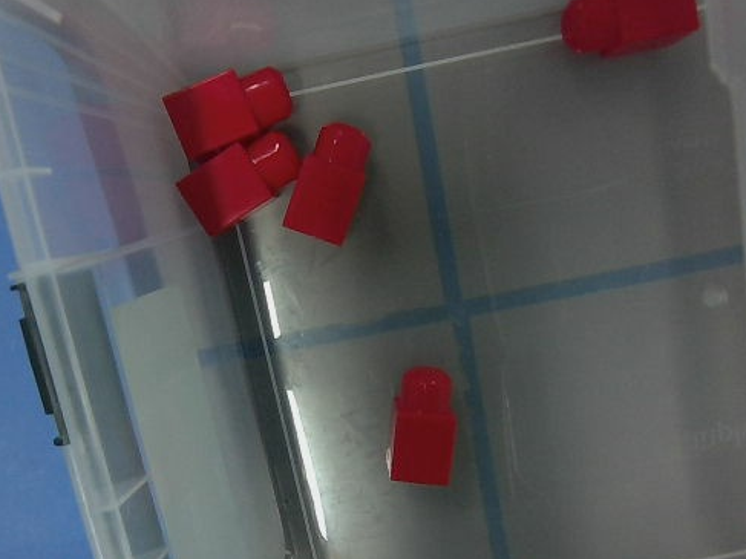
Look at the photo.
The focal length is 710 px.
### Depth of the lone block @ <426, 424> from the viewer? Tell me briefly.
About 36.1 cm.

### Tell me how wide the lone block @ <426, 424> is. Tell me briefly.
Somewhere near 3.3 cm.

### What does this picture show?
It looks down into a clear plastic bin holding several red blocks with rounded knobs, with crossing blue lines visible at the bottom.

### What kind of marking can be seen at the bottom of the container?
Two blue stripes cross each other there.

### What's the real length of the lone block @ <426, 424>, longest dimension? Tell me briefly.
I make the lone block @ <426, 424> about 6.2 cm.

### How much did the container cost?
The photo can't tell me what the container cost.

